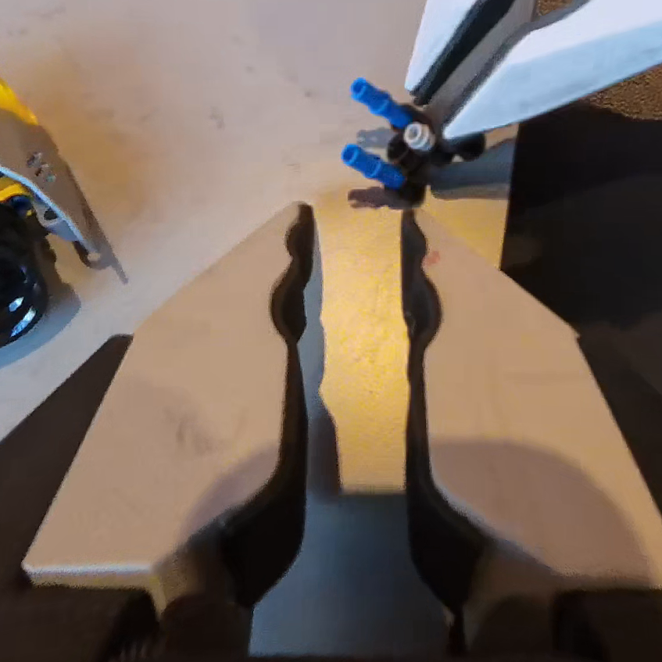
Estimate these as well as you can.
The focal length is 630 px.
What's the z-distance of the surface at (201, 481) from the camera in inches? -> 3.0 inches
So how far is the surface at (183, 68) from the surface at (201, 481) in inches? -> 5.0 inches
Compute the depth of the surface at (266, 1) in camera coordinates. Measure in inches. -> 6.5 inches
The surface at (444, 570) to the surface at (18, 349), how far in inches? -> 4.8 inches
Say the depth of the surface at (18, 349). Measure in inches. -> 6.2 inches
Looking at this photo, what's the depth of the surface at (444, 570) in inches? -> 3.0 inches
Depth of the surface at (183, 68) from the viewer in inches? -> 6.5 inches
